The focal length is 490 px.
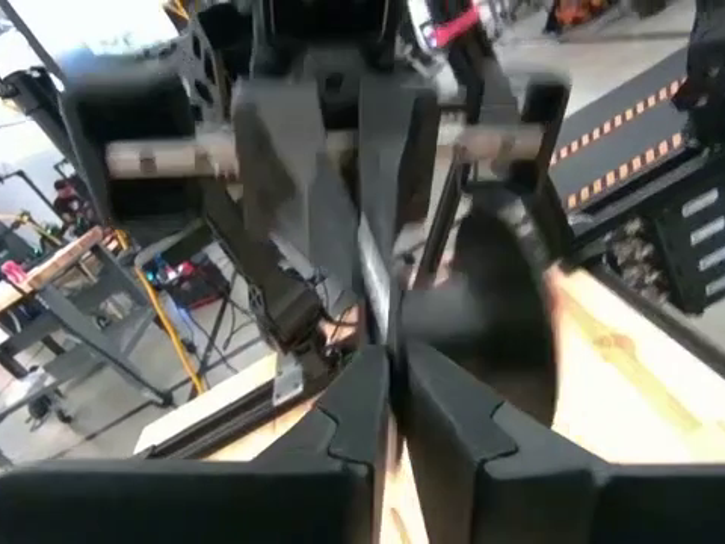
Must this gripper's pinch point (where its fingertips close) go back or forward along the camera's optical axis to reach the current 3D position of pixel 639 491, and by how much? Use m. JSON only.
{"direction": "back", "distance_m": 0.074}

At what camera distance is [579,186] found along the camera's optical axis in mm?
2210

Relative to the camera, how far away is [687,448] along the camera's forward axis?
0.366 m

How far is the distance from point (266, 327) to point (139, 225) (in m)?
0.455

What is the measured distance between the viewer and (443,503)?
0.075 meters

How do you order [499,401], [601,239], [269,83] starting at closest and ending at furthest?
1. [499,401]
2. [269,83]
3. [601,239]

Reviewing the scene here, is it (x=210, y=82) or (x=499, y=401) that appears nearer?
(x=499, y=401)

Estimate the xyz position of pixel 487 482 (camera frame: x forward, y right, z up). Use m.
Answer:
(0.060, 0.015, -0.026)

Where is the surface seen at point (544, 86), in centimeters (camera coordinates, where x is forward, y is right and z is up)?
(19.8, 7.3, 7.5)

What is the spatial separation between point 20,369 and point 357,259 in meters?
3.960

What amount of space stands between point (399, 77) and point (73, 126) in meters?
0.112

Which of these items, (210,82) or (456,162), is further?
(210,82)

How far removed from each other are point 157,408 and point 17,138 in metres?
2.878

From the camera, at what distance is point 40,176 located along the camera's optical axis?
413.9cm

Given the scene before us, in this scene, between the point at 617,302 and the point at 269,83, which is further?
the point at 617,302

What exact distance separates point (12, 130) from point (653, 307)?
494.2 cm

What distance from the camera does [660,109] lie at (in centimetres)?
239.5

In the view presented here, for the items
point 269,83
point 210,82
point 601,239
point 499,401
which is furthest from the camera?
point 601,239

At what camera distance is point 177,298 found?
3.623m

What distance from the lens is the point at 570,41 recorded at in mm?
4171

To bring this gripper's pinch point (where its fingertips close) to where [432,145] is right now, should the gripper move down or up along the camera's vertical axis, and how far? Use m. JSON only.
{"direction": "up", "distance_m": 0.066}

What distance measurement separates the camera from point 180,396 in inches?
109.72

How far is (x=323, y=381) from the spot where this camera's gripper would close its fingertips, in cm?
58.8

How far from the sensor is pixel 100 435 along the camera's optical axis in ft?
9.377

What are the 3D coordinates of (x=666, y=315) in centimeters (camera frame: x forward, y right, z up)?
(47.8, 29.7, -4.2)

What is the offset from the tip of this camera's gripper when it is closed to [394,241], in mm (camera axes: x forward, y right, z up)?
(19, 0, 28)

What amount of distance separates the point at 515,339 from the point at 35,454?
12.947 feet
